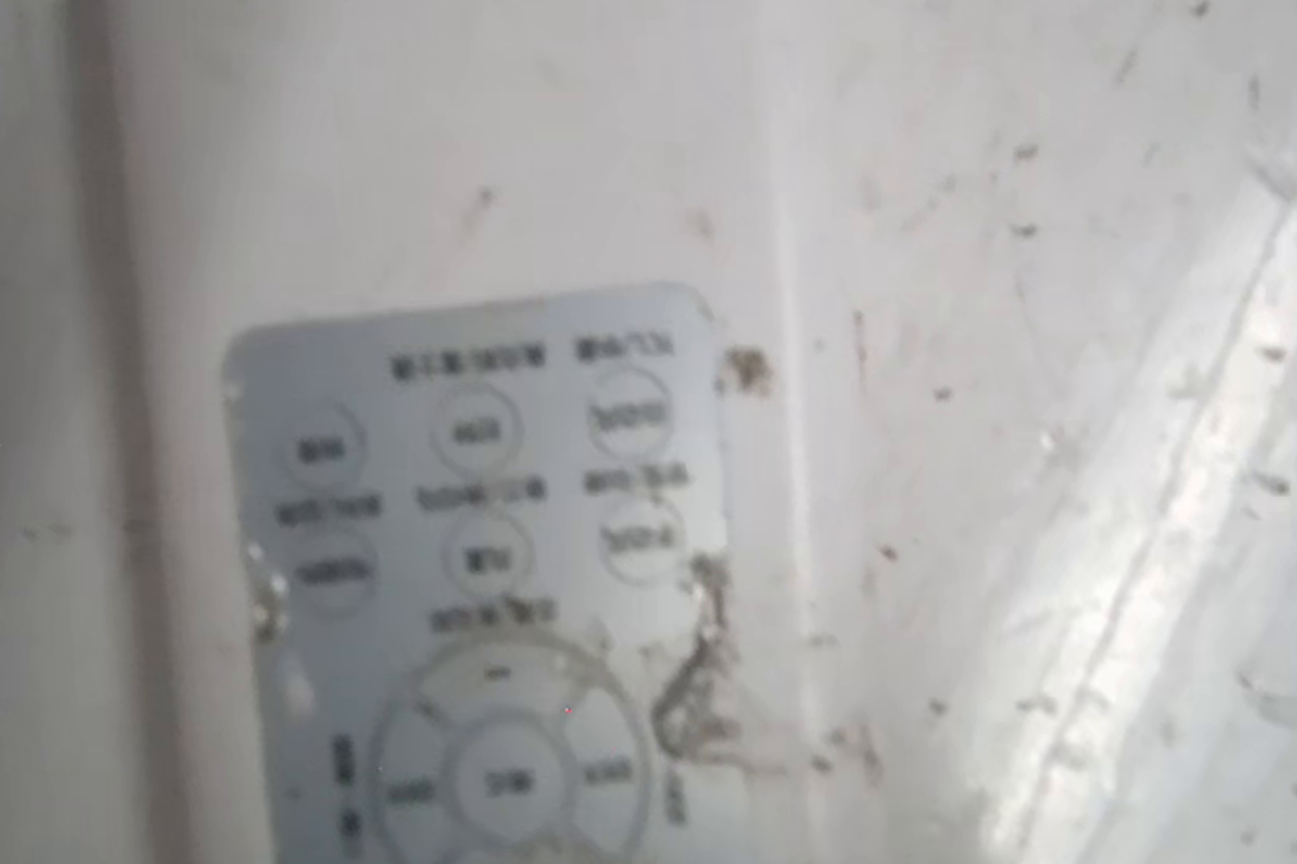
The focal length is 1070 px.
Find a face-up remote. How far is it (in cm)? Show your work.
Location: (484, 525)
Endpoints: (265, 760), (712, 719)
Span in the image = √((712 − 265)² + (760 − 719)²) = 449 px
Physical span ≈ 3.3 cm
Distance from the camera = focal length × physical span ÷ span in the image = 1070 × 3.3 ÷ 449 = 7.9 cm
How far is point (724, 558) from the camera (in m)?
0.079
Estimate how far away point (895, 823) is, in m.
0.096
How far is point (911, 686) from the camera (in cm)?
9.4
